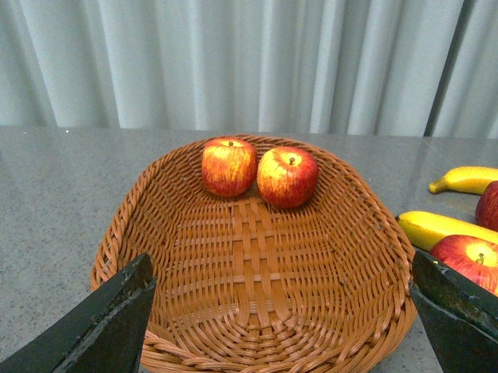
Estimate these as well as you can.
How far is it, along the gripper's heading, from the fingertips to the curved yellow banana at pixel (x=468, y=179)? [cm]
Approx. 30.4 centimetres

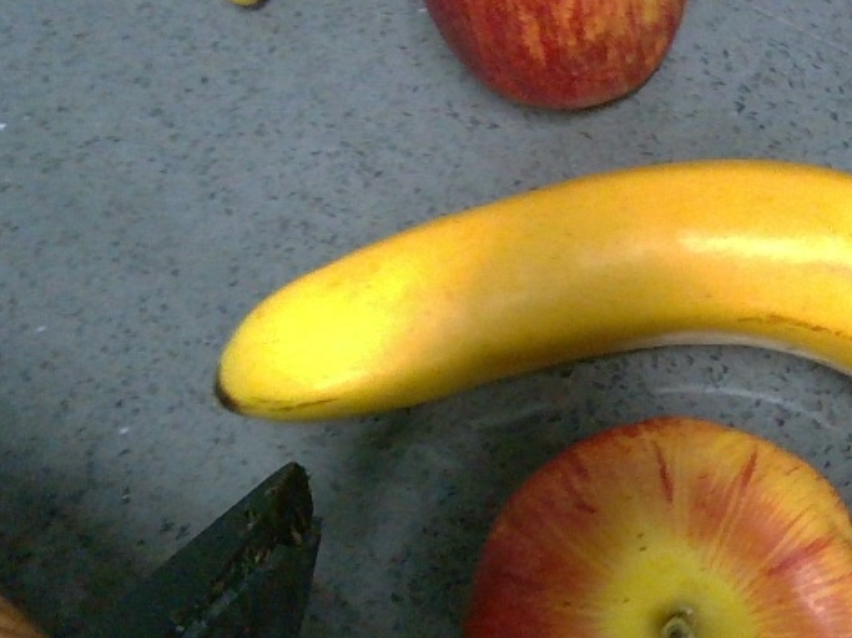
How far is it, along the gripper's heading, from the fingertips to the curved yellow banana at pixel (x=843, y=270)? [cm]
Approx. 4.7 centimetres

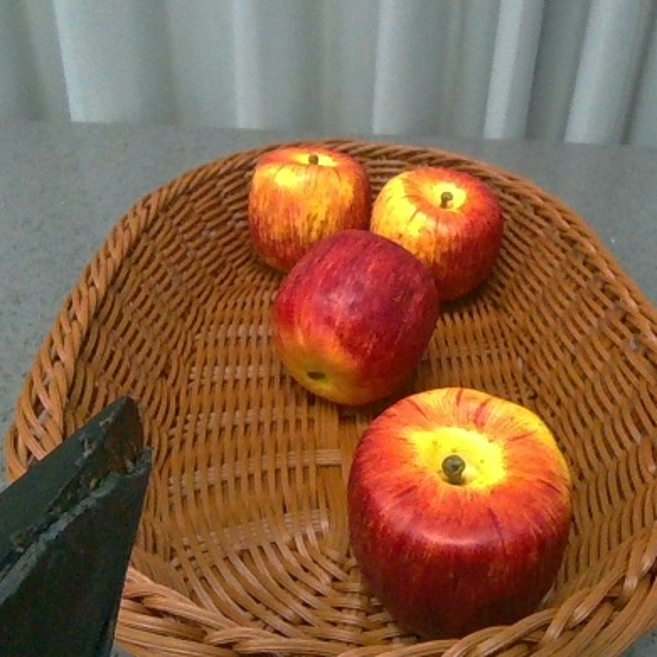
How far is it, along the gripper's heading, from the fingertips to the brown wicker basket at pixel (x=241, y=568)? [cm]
Approx. 6.8 centimetres

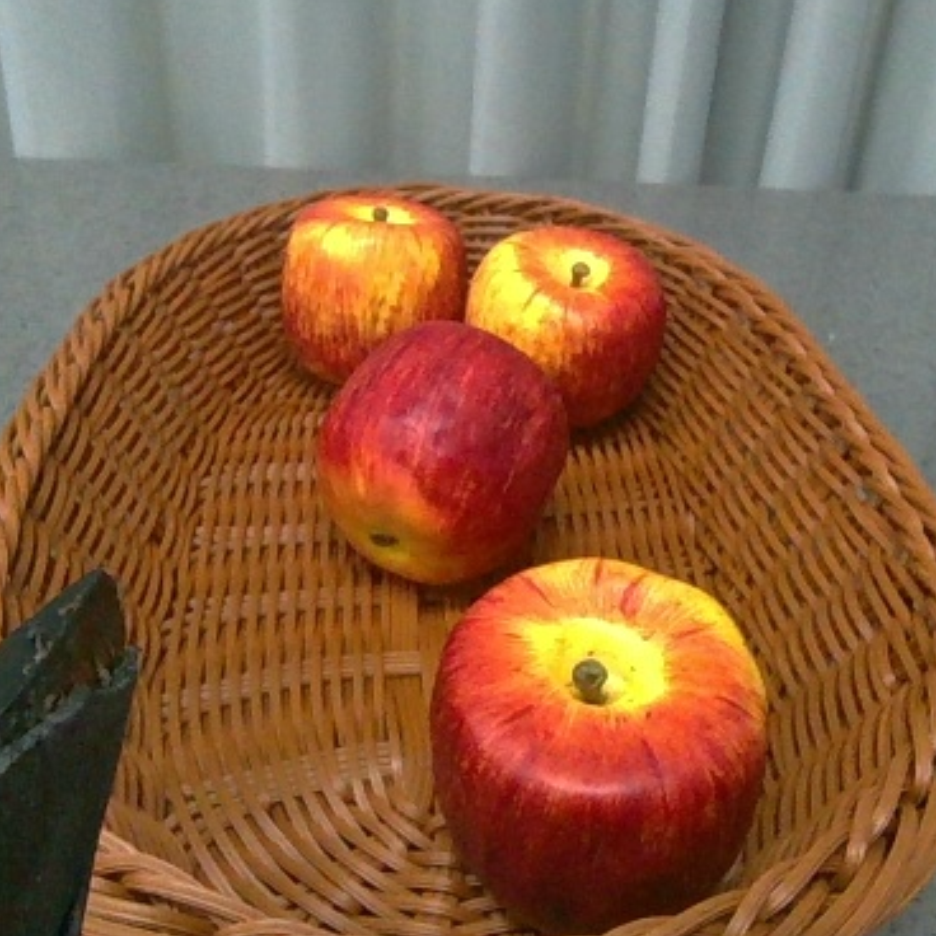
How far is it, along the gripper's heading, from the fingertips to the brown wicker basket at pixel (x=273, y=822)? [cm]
Approx. 7.1 centimetres

